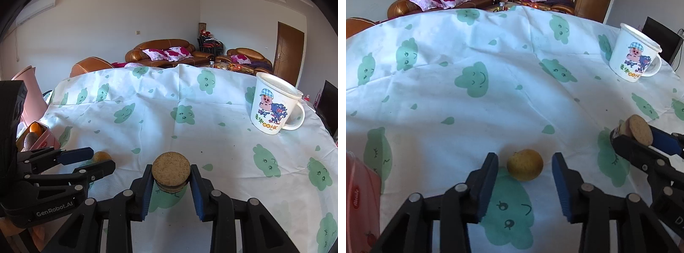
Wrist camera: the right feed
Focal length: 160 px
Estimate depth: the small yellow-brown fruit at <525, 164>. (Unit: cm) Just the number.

11.0

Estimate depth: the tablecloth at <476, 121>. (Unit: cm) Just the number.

15.1

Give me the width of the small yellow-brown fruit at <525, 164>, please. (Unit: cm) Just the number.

2.7

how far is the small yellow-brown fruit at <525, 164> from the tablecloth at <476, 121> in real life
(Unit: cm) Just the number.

6.9

